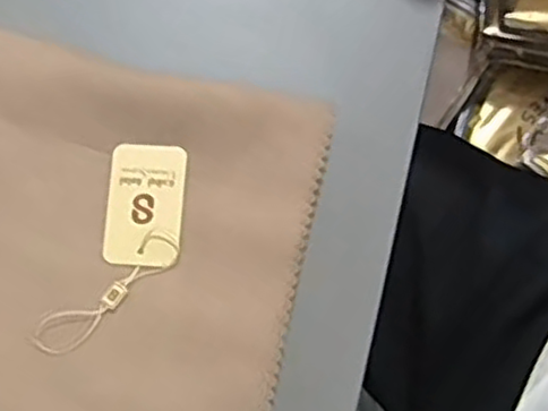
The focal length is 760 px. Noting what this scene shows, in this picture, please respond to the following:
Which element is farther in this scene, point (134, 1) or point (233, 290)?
point (134, 1)

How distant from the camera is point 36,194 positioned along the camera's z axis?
0.391 meters

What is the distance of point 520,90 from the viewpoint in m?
1.041

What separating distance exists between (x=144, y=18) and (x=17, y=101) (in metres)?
0.102

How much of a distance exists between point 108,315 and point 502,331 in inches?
9.76

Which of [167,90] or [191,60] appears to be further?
[191,60]

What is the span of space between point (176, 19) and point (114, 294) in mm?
173

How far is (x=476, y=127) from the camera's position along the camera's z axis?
1.027 meters

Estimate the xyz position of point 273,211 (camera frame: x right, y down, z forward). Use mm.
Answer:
(0, 3, 390)

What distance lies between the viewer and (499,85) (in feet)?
3.422

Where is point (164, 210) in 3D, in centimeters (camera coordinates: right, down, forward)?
(-5.8, 0.2, 39.8)

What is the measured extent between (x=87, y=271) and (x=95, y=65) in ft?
0.366

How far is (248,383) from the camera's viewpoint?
371 millimetres

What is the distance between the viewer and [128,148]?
1.323 feet

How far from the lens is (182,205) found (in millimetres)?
398

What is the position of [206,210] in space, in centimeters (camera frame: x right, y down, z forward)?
(-3.5, 0.2, 39.5)

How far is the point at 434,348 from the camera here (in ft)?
1.561

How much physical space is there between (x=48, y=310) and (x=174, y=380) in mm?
75

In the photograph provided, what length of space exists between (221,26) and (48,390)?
8.97 inches

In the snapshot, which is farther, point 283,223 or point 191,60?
point 191,60

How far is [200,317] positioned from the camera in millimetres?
380
